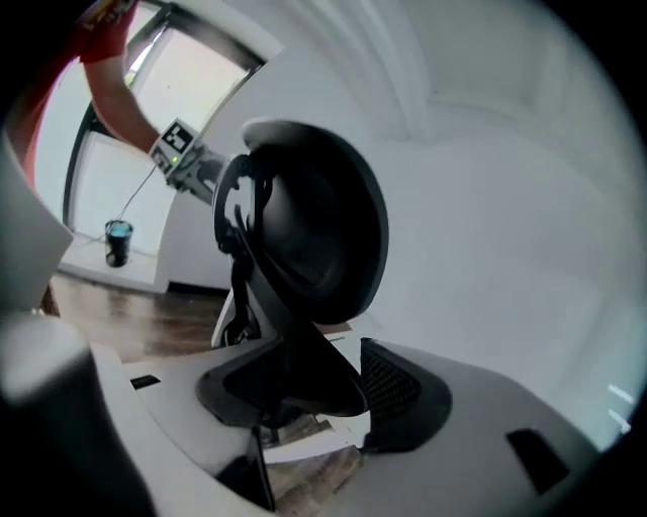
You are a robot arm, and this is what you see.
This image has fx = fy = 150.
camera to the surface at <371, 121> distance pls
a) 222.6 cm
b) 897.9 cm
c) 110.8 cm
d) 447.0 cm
c)

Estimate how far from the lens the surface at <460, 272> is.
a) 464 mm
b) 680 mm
b)

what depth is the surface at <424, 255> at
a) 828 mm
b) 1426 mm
a)

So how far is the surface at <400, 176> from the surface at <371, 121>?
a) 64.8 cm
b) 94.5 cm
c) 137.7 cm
a)

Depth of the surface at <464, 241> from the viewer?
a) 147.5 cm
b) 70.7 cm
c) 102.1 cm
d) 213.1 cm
b)

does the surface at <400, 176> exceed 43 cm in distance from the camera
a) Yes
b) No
a)

